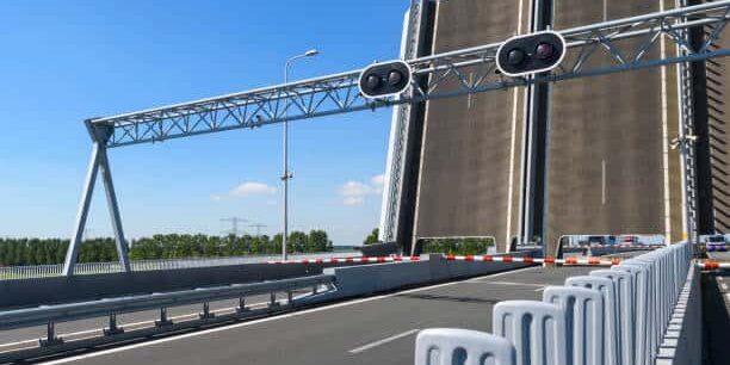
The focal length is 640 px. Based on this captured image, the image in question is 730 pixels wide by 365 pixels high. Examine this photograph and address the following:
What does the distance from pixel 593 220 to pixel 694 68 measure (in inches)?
410

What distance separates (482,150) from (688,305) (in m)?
33.0

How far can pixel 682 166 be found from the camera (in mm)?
31266

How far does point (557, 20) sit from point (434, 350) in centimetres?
4101

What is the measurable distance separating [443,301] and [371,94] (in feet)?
23.9

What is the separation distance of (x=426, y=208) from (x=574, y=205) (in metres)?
9.47

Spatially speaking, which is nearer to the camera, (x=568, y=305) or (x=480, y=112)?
(x=568, y=305)

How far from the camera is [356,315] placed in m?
13.5

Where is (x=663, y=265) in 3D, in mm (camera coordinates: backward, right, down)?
(-7395, 3453, 958)

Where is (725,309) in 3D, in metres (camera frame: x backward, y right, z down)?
(-13.81, 7.79, 2.74)

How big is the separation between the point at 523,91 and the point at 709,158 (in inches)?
444

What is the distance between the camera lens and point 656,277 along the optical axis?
6.36 metres

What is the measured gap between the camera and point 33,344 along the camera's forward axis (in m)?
9.80

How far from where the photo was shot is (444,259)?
25.0m

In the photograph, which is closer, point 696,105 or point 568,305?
point 568,305

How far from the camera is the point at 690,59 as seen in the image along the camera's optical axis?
16688 millimetres

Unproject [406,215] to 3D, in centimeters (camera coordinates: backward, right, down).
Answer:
(-4319, 278, 221)

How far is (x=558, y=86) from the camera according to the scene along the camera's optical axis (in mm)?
38719

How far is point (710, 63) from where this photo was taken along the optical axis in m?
35.8

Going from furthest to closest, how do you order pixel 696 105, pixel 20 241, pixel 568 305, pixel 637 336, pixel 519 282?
pixel 20 241 → pixel 696 105 → pixel 519 282 → pixel 637 336 → pixel 568 305

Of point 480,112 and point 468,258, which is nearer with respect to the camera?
point 468,258

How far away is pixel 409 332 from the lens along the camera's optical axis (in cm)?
1099

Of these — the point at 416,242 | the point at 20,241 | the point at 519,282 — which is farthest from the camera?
the point at 20,241
